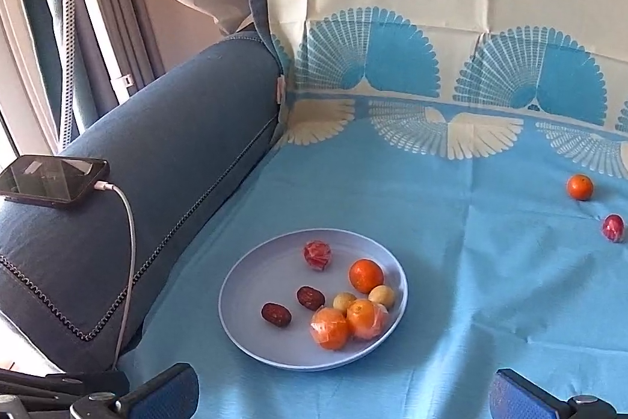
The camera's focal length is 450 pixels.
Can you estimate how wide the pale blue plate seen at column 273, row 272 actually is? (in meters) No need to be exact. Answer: The pale blue plate seen at column 273, row 272: about 0.20 meters.
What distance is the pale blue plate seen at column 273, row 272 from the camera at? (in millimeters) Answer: 512 millimeters.
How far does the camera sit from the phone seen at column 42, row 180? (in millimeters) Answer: Somewhere near 423 millimeters.
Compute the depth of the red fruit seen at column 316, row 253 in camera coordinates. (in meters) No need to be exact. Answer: I'd estimate 0.51 meters.
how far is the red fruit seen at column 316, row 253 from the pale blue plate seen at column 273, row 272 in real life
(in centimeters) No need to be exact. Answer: 5 centimeters
